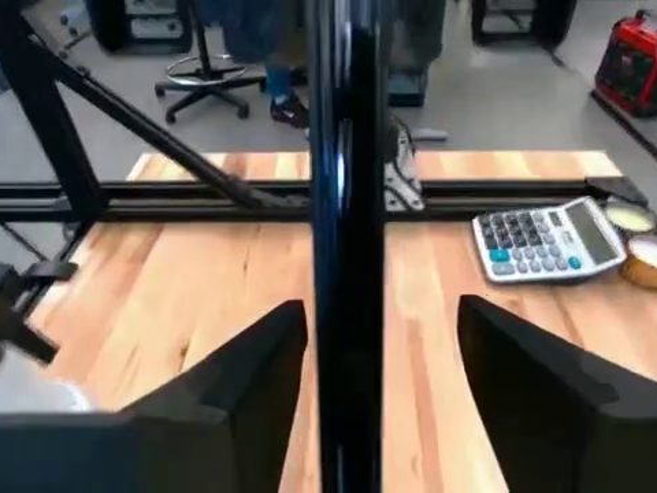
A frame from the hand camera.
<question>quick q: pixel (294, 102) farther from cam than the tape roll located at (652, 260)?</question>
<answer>yep</answer>
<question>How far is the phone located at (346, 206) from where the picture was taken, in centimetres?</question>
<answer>8.0 cm from the camera.</answer>
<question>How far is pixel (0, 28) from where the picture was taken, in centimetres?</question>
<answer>The depth is 45.2 cm.</answer>
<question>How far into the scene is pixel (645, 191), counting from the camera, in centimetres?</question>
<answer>Pixel (645, 191) sits about 182.0 cm away.</answer>
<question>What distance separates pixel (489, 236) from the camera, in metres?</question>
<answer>The camera is 0.534 m from pixel (489, 236).</answer>
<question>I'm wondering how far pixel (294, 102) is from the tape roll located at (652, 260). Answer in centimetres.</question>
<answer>Somewhere around 200.2 cm.</answer>
